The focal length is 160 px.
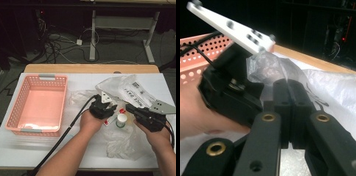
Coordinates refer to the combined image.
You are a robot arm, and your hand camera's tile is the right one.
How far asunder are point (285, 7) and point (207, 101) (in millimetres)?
1275

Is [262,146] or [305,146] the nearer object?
[262,146]

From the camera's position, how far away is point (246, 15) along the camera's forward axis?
3.571ft

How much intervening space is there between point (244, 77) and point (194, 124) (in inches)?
3.03

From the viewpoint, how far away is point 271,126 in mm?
67

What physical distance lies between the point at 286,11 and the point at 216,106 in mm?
1359

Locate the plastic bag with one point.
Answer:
(352, 99)

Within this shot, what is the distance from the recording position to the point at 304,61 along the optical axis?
532mm

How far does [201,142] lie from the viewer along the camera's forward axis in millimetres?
260

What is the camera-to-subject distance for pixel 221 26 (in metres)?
0.149

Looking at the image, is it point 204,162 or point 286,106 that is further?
point 286,106

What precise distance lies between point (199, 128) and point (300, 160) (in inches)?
5.53

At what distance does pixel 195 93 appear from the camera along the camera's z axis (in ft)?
0.573

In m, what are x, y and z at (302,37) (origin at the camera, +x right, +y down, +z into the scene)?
(0.360, -0.527, 1.635)

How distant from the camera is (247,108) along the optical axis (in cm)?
15.9

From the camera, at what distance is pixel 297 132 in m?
0.081

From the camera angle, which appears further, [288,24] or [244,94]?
[288,24]

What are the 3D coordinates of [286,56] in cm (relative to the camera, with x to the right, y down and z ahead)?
(6.6, -11.0, 56.1)
